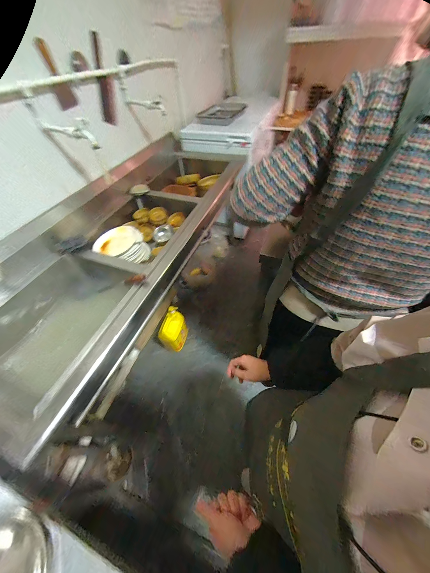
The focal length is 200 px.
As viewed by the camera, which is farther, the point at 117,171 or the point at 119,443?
the point at 117,171

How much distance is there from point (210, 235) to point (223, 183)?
0.474 metres

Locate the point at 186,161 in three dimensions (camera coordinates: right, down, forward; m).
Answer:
(-0.216, -0.959, 1.547)

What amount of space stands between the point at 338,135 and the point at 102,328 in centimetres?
81.3

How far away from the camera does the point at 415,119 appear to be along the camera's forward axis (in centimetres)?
27.1

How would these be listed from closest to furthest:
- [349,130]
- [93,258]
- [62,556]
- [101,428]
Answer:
[349,130] → [62,556] → [93,258] → [101,428]

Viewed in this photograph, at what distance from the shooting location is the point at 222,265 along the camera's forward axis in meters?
1.791

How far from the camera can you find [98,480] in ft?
3.095

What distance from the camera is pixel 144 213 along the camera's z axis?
4.004 ft

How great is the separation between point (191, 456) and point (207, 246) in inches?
58.32

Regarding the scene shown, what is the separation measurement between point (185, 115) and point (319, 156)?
1528 millimetres

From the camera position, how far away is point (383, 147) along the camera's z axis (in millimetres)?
299

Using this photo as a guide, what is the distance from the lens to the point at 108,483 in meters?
0.952

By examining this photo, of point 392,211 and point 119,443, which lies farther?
point 119,443

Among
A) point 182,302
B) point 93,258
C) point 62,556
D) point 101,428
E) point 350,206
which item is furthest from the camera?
point 182,302

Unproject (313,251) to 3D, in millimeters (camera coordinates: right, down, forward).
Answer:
(224, -80, 456)

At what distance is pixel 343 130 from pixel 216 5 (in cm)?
218.9

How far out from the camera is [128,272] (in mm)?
863

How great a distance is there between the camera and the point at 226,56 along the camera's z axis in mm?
1835

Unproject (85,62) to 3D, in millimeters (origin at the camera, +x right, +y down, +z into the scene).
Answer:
(-546, -946, 848)

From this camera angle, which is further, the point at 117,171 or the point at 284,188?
the point at 117,171

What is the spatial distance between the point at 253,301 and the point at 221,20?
226.0 centimetres

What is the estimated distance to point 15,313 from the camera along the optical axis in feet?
2.766
